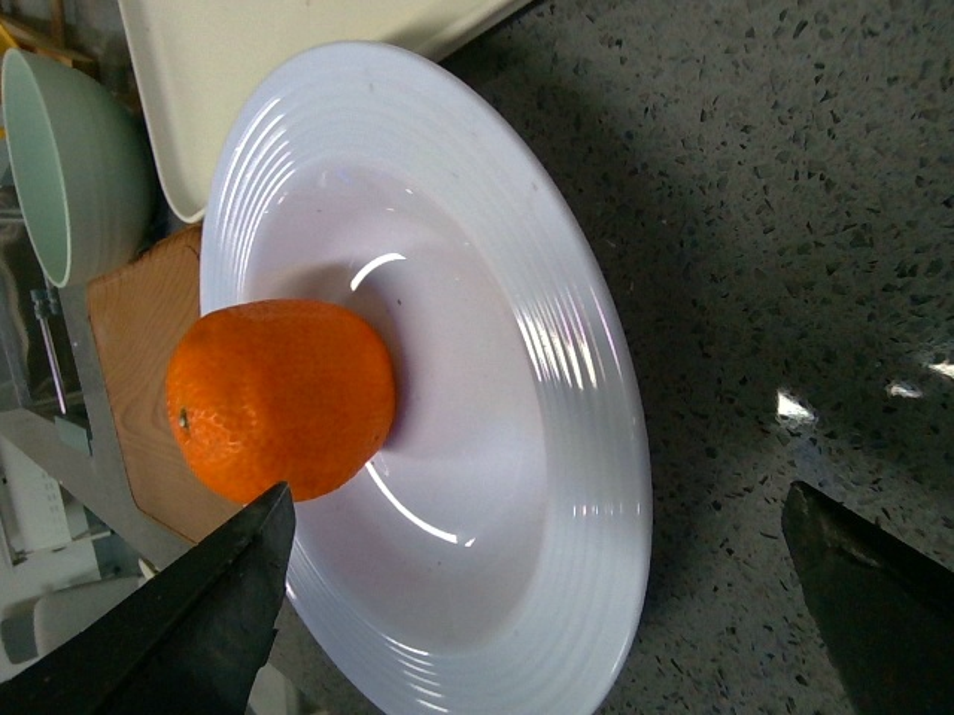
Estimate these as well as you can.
Would the plate @ (468, 577) require a move to the left to line up with the stationary gripper? Write 1 for yes and 0 for no.
Answer: 0
is the plate @ (468, 577) left or right of the orange @ (279, 386) in this picture?
Answer: right
Which vertical direction in the frame gets the plate @ (468, 577) over to the orange @ (279, 386)?
Answer: up
